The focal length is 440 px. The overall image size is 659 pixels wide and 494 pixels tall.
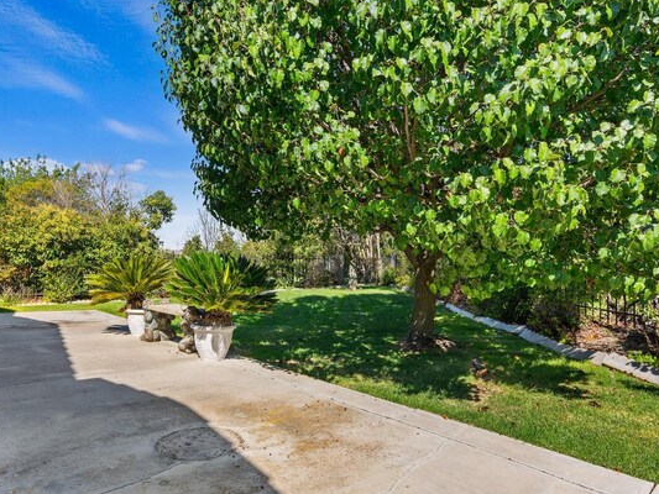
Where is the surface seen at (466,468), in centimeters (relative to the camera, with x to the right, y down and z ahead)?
(101, 164, 332)

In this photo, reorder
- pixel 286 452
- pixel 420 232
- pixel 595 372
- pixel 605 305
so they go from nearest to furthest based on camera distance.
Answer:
pixel 286 452, pixel 420 232, pixel 595 372, pixel 605 305

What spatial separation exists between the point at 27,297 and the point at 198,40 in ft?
49.9

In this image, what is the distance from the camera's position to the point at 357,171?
4.37 metres

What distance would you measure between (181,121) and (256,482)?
5117 millimetres

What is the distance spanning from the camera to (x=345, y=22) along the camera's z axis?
15.1 ft

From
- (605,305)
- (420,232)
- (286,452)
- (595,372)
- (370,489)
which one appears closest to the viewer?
(370,489)

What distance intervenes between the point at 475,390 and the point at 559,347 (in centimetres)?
303

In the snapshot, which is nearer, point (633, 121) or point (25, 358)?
point (633, 121)

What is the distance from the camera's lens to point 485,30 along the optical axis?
3.53 meters

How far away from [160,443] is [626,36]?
4863mm

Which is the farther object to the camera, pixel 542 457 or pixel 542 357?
pixel 542 357

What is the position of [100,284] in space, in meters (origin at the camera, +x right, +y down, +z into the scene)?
(-4.64, 0.76, 8.79)

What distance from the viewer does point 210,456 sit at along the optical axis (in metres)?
3.43

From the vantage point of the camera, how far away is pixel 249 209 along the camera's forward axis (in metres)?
6.37

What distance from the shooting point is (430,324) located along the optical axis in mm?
7618

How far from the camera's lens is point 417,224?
4309mm

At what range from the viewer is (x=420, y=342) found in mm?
7524

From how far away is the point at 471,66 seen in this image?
12.4 feet

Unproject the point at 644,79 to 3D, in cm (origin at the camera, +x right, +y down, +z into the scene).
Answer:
(243, -129, 354)

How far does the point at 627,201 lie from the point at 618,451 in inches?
82.5

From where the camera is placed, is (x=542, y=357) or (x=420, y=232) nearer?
(x=420, y=232)

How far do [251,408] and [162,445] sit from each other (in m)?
1.14
